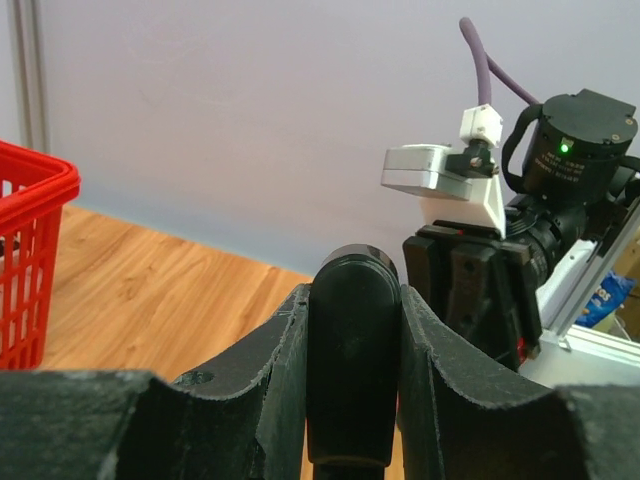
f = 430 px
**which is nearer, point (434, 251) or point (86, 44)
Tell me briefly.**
point (434, 251)

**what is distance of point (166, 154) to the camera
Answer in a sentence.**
That's 78.9 centimeters.

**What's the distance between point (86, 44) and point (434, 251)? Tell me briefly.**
Just about 71.3 centimeters.

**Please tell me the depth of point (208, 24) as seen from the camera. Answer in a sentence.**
I'd estimate 67.7 centimeters.

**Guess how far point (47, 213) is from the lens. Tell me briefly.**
About 39.6 centimeters from the camera.

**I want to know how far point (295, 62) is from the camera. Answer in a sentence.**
It's roughly 68.1 centimeters from the lens.

